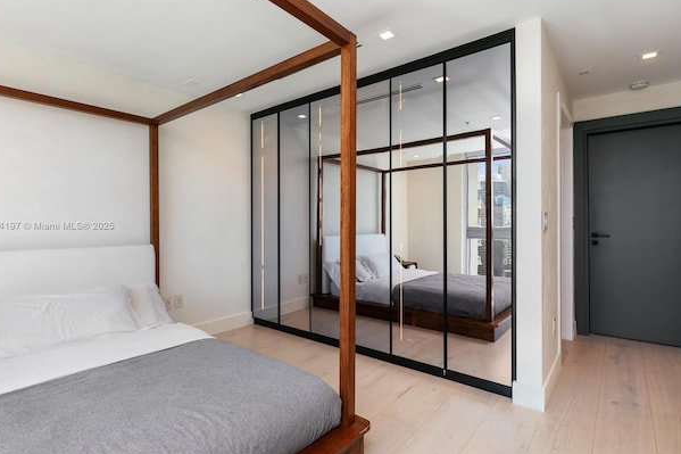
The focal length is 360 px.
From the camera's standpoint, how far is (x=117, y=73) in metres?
2.94

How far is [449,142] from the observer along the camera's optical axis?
2.66 m

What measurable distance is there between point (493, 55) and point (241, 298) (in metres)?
3.28

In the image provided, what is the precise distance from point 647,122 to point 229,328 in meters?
4.51

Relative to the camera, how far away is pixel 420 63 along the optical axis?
8.96 ft

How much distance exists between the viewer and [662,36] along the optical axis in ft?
7.90

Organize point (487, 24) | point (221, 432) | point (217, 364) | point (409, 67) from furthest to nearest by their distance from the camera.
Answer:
point (409, 67)
point (487, 24)
point (217, 364)
point (221, 432)

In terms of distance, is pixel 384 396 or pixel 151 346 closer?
pixel 151 346

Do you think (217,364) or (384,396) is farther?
(384,396)

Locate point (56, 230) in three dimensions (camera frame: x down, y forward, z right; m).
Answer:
(0.02, 2.58, -2.07)

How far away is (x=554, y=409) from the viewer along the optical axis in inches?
89.1

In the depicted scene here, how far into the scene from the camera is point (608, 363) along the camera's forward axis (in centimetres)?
299

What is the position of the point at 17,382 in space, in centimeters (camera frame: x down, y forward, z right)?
(69, 156, -142)

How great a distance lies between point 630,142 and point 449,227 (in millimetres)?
2321

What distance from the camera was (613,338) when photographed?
3.62 m

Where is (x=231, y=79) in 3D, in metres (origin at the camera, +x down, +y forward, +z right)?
(-1.28, 3.11, -0.95)

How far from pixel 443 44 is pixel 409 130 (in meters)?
0.63

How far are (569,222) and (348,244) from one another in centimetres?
287

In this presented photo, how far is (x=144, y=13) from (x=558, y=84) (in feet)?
9.74

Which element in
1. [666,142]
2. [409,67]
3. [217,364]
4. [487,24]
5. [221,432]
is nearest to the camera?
[221,432]

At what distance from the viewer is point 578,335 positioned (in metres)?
3.74

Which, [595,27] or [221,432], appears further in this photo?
[595,27]

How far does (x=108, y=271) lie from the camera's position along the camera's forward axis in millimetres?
2710
